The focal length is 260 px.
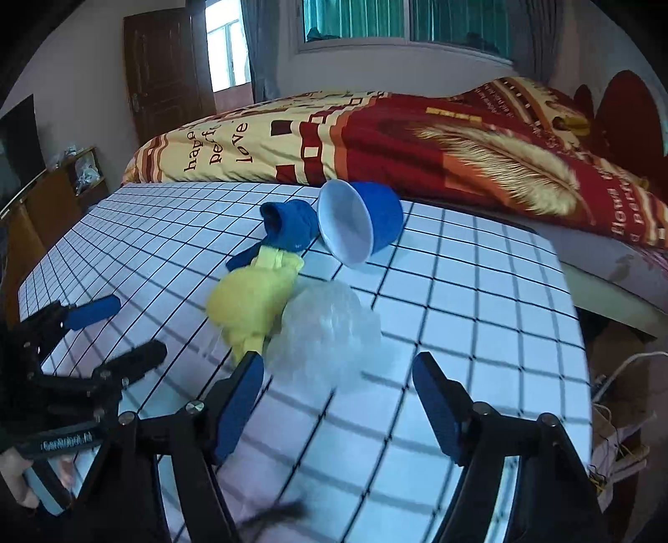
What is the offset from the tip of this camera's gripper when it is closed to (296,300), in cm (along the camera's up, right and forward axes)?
(2.9, -2.5, 1.9)

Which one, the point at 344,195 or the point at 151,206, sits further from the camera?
the point at 151,206

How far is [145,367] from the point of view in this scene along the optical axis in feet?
0.37

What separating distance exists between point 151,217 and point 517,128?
35.84 inches

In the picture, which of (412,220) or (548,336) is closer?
(548,336)

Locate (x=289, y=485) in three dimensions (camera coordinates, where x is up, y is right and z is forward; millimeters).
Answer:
(-119, -29, 119)

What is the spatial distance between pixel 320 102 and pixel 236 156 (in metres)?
0.44

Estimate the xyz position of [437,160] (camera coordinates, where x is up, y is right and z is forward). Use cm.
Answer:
(19.0, 14.9, 32.6)

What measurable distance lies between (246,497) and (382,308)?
179mm

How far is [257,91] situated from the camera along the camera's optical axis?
4.850 ft

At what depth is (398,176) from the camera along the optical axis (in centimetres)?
36.1

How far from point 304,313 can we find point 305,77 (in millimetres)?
2057

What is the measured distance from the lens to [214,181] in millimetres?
489

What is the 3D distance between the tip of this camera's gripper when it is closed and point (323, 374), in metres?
0.03

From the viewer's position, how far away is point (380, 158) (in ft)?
1.19

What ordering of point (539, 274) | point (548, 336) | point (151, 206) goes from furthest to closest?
point (151, 206)
point (539, 274)
point (548, 336)

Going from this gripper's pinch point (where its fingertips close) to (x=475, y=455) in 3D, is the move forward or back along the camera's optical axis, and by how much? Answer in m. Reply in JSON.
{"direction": "back", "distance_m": 0.076}

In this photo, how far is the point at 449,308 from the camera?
20.7cm

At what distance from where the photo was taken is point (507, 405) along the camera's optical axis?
138 mm

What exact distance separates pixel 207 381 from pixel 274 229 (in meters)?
0.13

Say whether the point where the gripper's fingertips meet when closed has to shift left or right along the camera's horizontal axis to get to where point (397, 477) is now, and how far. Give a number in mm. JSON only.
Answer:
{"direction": "right", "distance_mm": 35}

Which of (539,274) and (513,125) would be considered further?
(513,125)

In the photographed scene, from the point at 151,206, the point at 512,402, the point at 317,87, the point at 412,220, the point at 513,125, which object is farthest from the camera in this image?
the point at 317,87

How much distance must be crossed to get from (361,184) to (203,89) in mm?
2802

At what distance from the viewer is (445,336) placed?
0.19 m

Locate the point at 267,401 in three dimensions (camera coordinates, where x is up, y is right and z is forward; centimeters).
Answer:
(-7.8, -4.8, 16.1)

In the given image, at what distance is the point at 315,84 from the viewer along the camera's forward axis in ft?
4.76
